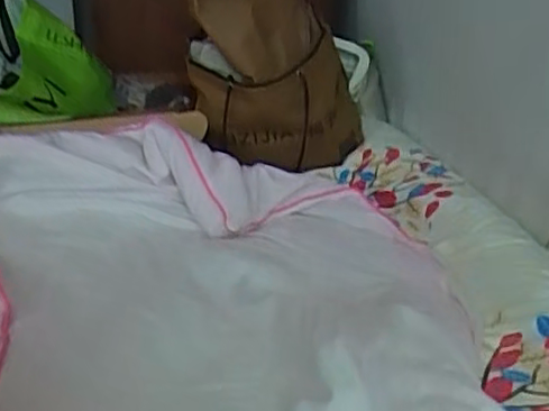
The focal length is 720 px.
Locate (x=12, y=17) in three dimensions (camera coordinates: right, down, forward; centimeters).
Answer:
(-51.5, -37.0, 141.2)

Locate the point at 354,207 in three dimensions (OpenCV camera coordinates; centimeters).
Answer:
(12.7, 0.3, 114.9)

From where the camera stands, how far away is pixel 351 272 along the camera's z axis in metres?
1.016

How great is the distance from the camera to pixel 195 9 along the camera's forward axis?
1240 millimetres

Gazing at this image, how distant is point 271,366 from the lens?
80.9cm

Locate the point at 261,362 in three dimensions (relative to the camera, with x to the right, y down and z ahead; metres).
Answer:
(-0.015, 0.176, 0.820)

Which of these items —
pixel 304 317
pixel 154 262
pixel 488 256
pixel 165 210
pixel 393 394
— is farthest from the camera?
pixel 165 210

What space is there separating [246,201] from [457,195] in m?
0.341

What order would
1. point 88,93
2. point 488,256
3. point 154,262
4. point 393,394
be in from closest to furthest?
1. point 393,394
2. point 488,256
3. point 154,262
4. point 88,93

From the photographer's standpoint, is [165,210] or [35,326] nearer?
[35,326]

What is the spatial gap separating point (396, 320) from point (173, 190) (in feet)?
1.824

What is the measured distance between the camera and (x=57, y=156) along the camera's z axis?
118.4cm

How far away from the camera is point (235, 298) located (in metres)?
0.947

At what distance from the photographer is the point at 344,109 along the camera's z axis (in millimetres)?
1323

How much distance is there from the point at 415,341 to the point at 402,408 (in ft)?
0.266

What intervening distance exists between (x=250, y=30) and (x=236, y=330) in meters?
0.611

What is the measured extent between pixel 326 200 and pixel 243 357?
0.389m

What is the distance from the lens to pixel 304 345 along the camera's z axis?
2.666 feet

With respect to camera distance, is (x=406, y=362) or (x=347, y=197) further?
(x=347, y=197)

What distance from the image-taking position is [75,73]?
1.400 metres

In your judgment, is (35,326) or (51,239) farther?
(51,239)

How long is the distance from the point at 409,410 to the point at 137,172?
0.695 metres

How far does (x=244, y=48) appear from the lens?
4.308ft
